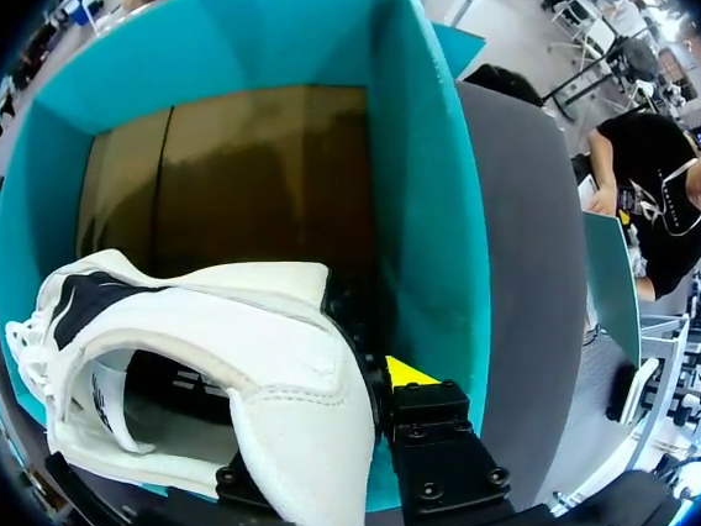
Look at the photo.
- depth at the spot at pixel column 500, row 136: 0.249 meters
- larger camera distance the spot at pixel column 448, row 219 or the spot at pixel column 364, row 292: The spot at pixel column 364, row 292
- spatial distance the spot at pixel column 516, row 105 to the spot at pixel column 241, row 168: 0.358 meters
- estimated depth of the spot at pixel column 516, row 105: 0.258 meters
- the spot at pixel column 256, row 215 observed depth: 0.206 meters
